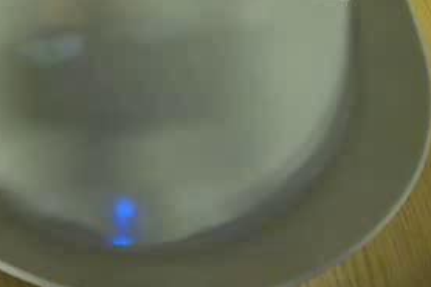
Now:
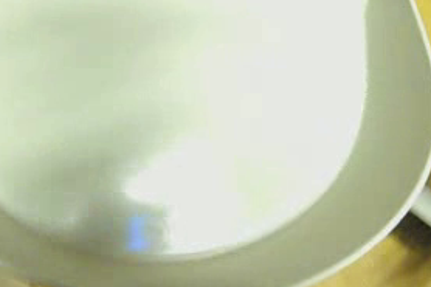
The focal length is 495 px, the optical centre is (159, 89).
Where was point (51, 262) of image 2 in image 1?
moved
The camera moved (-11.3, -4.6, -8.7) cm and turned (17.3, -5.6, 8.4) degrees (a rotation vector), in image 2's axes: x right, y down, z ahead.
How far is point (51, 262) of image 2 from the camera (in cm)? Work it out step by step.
Match in image 1: it moved, so can't triangulate
Depth by eye ≈ 12.4 cm
